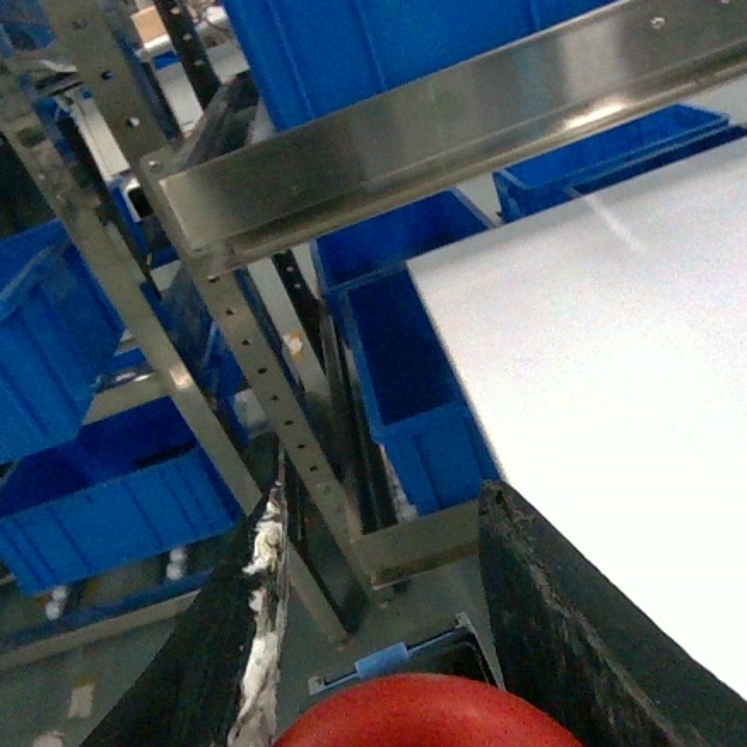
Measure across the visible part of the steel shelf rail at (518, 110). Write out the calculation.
Physical size ≈ 9.4 cm
Edges: (498, 50), (534, 154)
Apparent size = sqrt((534 - 498)^2 + (154 - 50)^2) = 110 px
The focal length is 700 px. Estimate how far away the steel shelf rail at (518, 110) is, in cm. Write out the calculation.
Depth = focal length * physical size / apparent size = 700 * 9.4 / 110 = 59.8 cm
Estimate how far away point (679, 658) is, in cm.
6.6
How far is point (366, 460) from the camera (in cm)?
108.3
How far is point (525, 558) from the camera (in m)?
0.08
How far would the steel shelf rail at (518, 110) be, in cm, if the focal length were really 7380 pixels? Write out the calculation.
Depth = focal length * physical size / apparent size = 7380 * 9.4 / 110 = 630.7 cm
